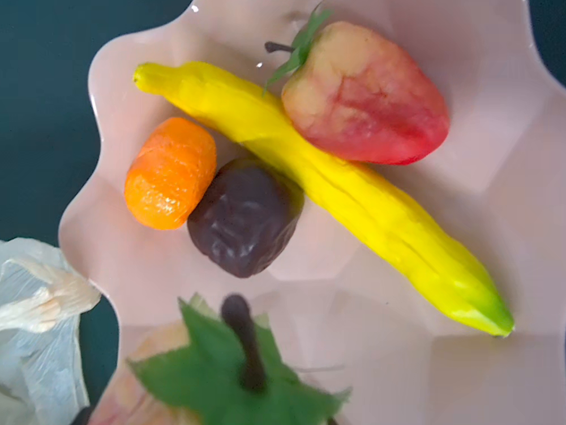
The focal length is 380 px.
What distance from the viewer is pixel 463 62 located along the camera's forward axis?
0.18m

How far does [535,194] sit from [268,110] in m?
0.12

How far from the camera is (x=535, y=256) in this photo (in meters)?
0.18

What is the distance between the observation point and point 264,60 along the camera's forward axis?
0.676 feet

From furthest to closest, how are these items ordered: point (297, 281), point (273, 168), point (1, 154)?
point (1, 154), point (297, 281), point (273, 168)

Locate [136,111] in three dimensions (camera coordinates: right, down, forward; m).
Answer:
(-0.087, -0.056, 0.212)

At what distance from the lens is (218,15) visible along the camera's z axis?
193mm

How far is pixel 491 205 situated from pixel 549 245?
0.084 feet

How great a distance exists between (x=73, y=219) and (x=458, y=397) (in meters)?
0.20

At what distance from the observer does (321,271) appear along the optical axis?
0.762ft

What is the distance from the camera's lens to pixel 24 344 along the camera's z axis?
0.28 m

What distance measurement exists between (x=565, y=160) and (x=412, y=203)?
53mm

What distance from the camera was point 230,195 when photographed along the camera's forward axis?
189 millimetres

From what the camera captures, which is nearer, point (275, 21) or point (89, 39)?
point (275, 21)

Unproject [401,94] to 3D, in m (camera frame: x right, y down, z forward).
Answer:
(0.046, -0.046, 0.173)

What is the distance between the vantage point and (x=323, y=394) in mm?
78

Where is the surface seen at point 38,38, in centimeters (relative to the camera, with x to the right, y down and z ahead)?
(-19.7, -13.3, 27.1)

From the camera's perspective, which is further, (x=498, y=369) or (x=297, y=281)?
(x=297, y=281)

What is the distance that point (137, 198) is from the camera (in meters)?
0.18

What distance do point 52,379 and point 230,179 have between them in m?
0.22

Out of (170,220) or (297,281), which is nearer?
(170,220)

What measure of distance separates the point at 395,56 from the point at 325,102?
3.1 centimetres

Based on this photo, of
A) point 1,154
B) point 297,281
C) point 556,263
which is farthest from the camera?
point 1,154
